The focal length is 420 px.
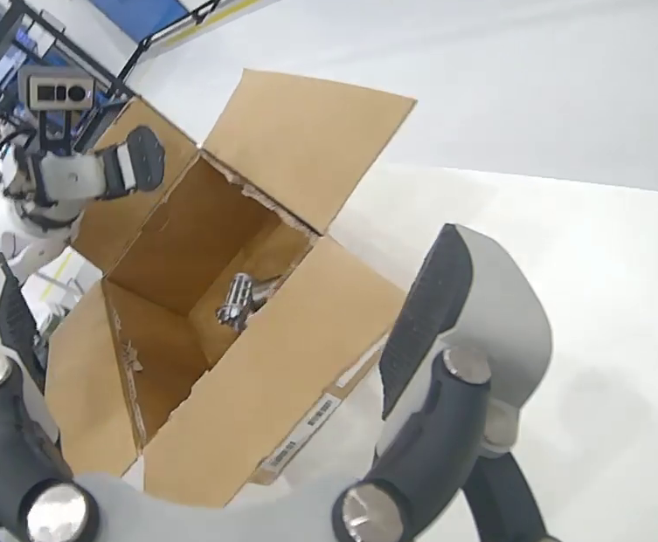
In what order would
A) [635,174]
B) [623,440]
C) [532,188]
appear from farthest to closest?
[635,174], [532,188], [623,440]

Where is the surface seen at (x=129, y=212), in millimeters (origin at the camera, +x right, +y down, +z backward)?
(-270, -68, -531)

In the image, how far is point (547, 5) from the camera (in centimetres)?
134.0

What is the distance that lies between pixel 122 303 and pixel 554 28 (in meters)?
1.429

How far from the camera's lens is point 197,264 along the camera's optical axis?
60.7 cm

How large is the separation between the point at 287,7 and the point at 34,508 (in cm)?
299.5

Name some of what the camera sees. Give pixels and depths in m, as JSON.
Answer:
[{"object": "box", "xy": [178, 379], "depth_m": 0.480}]

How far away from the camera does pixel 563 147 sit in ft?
3.711

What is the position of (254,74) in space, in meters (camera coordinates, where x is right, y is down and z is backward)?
(-0.092, -0.239, -0.502)

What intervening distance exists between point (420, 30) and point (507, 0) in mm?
323

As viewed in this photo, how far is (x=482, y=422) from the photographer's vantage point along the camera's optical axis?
81mm

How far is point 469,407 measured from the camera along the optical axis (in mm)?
80

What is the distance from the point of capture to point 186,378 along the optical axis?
1.626ft

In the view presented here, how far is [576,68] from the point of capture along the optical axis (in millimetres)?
1196

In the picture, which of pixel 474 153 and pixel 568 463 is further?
pixel 474 153

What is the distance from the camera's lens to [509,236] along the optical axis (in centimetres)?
41.2

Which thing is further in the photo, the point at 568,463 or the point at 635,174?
the point at 635,174

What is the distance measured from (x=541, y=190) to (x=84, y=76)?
440 mm
